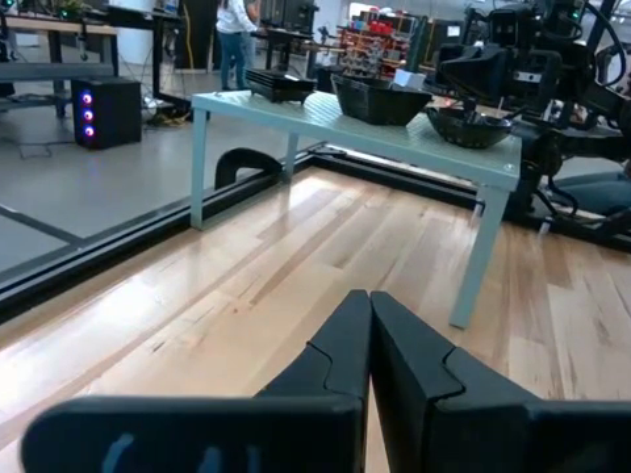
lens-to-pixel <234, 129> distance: 4.58 m.
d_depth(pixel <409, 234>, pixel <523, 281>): 0.08 m.
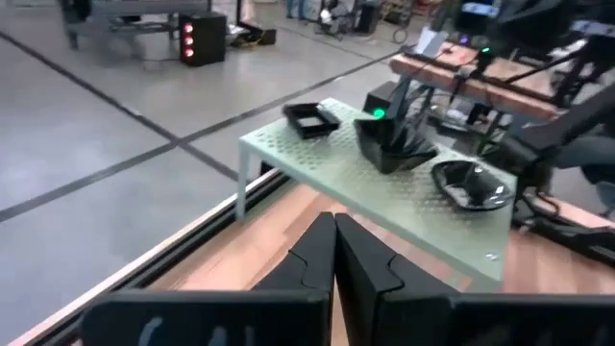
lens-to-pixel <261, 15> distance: 5.49 m.
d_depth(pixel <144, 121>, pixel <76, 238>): 0.94 m.
